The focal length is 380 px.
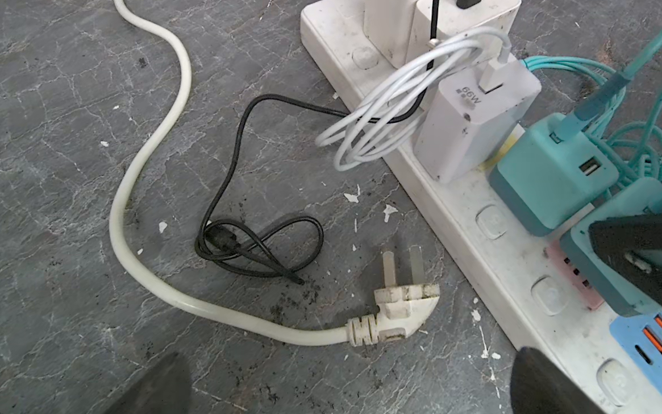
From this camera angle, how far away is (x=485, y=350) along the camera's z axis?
209mm

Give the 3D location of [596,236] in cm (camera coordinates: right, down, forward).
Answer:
(10.4, 1.1, 14.5)

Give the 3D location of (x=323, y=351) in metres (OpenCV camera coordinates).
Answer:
(-0.003, 0.069, 0.208)

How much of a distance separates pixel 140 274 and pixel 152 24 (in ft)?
0.55

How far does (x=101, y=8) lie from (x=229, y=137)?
0.16m

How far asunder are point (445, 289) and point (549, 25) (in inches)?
9.58

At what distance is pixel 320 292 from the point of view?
0.22 meters

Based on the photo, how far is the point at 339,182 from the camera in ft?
0.80

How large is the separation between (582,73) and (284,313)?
280mm

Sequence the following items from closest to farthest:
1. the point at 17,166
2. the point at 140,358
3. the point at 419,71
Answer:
the point at 419,71, the point at 140,358, the point at 17,166

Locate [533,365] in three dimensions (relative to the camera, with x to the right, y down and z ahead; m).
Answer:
(0.047, 0.034, 0.090)

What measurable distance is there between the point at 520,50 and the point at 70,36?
0.35 metres

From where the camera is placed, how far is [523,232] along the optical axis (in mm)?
202

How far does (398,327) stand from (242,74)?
19.4 cm

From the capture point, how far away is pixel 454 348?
20.9cm

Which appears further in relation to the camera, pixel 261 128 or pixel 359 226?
pixel 261 128

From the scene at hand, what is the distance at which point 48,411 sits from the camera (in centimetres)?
19.7

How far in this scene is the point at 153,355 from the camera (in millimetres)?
206

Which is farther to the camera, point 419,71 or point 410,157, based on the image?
point 410,157

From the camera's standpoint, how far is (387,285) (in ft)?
0.68

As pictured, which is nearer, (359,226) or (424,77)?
(424,77)

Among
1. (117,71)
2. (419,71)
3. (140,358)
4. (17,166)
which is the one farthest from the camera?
(117,71)

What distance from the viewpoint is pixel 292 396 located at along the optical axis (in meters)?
0.20
